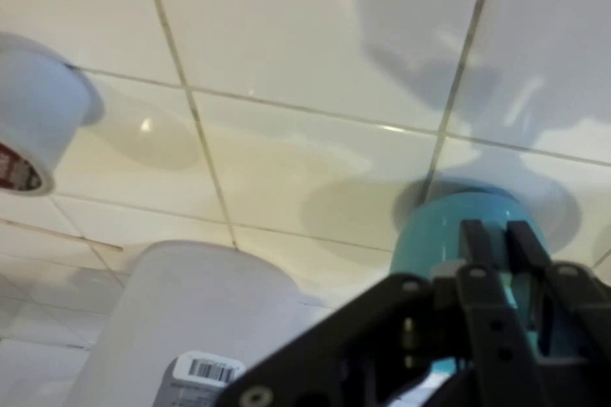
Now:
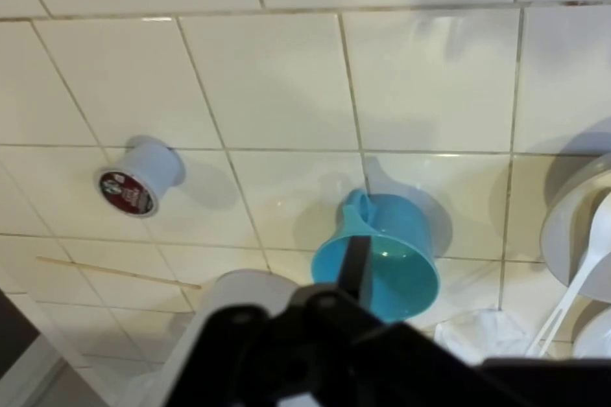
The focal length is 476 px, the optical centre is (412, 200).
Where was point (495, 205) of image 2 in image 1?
[610, 231]
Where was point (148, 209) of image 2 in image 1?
[34, 185]
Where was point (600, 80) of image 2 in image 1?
out of view
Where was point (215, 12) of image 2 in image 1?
out of view
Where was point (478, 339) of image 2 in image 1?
hidden
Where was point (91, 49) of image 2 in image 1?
out of view
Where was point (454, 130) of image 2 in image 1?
out of view
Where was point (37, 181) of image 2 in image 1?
out of view
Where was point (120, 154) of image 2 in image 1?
out of view
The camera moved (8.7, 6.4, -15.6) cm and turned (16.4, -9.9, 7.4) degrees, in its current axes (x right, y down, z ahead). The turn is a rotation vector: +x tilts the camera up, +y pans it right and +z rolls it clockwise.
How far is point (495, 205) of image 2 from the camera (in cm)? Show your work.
Same point in image 1: (610, 231)
Lens distortion: small
Corrected for the turn = (610, 231) rotated by (-16.4, 9.9, -7.4) degrees = (743, 348)
Disparity in x = 743 - 495 = 248 px
Pixels from centre = 743 - 412 = 331 px
Depth = (focal length * move right - pixels from centre * move ahead) / disparity = (476 * 8.7 - 331 * (-15.6)) / 248 = (4141.2 - (-5163.6)) / 248 = 9304.8 / 248 = 37.5 cm
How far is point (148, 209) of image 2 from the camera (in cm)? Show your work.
Same point in image 1: (34, 185)
Lens distortion: small
Corrected for the turn = (34, 185) rotated by (-16.4, 9.9, -7.4) degrees = (150, 359)
Disparity in y = 359 - 209 = 150 px
Pixels from centre = 359 - 200 = 159 px
Depth = (focal length * move down - pixels from centre * move ahead) / disparity = (476 * 6.4 - 159 * (-15.6)) / 150 = (3046.4 - (-2480.4)) / 150 = 5526.8 / 150 = 36.8 cm
